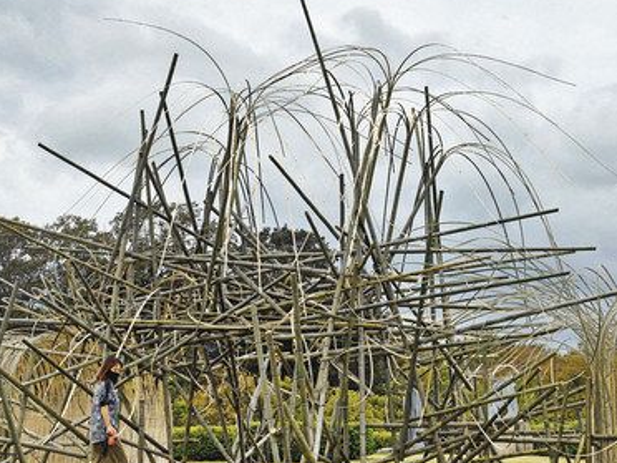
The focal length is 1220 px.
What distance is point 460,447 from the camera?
14596 mm

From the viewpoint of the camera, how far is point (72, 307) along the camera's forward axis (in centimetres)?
1498

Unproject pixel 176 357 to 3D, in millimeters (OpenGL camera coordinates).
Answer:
(-1774, -1701, -16601)

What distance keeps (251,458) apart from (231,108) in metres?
6.31

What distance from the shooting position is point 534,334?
14193 mm

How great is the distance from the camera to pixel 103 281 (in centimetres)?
1471

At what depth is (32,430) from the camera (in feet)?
55.4

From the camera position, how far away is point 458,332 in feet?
44.2

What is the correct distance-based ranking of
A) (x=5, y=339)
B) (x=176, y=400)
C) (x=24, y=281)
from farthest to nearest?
(x=24, y=281) > (x=176, y=400) > (x=5, y=339)

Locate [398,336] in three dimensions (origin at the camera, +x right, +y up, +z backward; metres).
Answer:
(1.15, -1.33, -15.48)

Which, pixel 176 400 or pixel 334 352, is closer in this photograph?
pixel 334 352

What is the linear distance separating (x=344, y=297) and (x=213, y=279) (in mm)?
1770

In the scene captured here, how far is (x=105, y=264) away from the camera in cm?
1526

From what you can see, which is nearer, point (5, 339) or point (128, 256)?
point (128, 256)

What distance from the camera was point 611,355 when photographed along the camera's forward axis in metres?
13.3

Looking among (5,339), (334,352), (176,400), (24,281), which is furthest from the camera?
(24,281)

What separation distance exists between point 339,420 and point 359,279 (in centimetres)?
196

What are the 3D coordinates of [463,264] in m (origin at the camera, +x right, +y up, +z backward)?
(1.68, -0.36, -13.17)

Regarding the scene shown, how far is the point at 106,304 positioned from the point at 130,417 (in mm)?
2027

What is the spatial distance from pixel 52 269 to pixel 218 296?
33457 millimetres

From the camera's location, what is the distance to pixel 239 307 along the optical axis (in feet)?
42.5

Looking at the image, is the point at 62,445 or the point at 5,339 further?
the point at 5,339

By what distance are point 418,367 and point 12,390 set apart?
526cm
